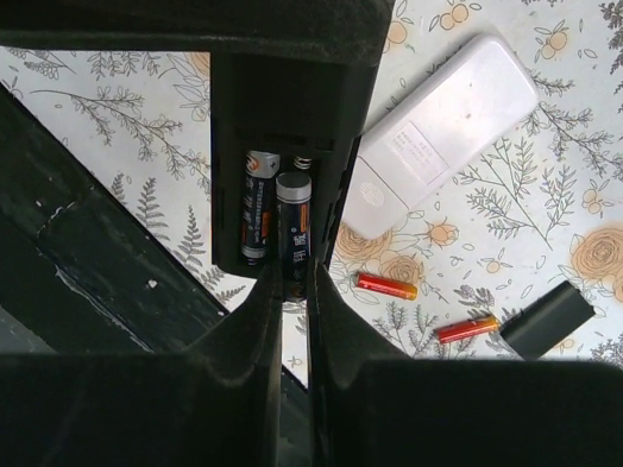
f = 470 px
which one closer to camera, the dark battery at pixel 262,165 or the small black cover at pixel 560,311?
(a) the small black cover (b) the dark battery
(b) the dark battery
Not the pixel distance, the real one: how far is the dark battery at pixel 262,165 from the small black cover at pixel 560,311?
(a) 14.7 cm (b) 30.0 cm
(b) 30.0 cm
